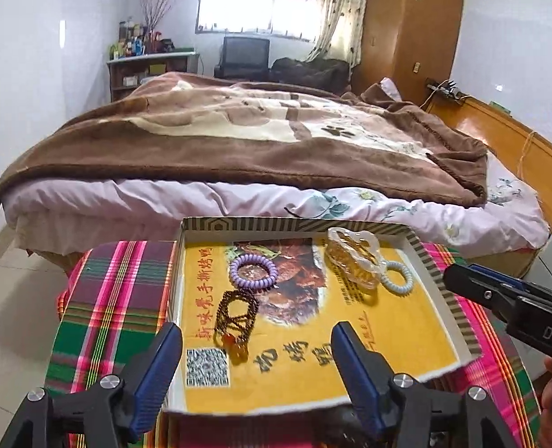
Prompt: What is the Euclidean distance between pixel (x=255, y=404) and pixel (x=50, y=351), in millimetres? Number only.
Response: 840

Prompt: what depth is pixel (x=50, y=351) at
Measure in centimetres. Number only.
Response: 58.2

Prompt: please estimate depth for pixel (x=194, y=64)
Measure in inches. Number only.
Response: 82.0

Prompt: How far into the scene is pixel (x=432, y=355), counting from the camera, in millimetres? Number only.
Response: 250

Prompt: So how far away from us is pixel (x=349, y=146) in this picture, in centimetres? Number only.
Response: 88.6

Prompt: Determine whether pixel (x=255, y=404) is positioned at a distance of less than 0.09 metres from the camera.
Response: No

